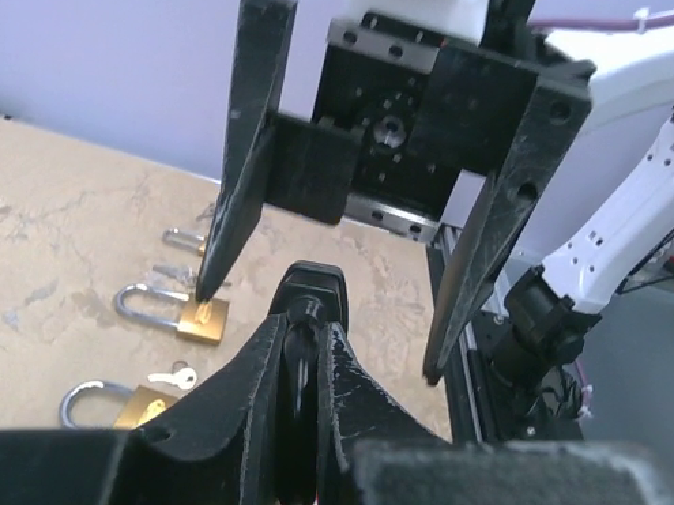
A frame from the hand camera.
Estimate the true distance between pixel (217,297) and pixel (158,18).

Roughly 0.387 m in a straight line.

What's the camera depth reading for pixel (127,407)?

It's roughly 0.448 m from the lens.

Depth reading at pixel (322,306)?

The camera is 0.157 m from pixel (322,306).

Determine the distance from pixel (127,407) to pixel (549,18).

approx 0.651 m

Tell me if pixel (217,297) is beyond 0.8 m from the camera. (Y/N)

N

